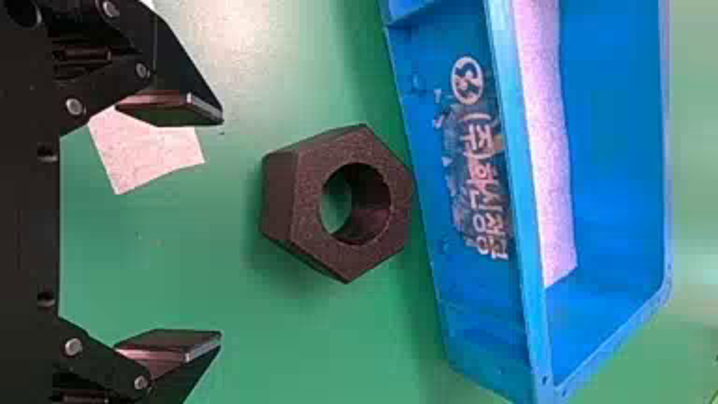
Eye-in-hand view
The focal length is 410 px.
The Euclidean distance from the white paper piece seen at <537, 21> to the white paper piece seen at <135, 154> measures 35.8 cm.
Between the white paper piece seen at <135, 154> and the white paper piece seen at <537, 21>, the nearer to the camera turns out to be the white paper piece seen at <135, 154>.
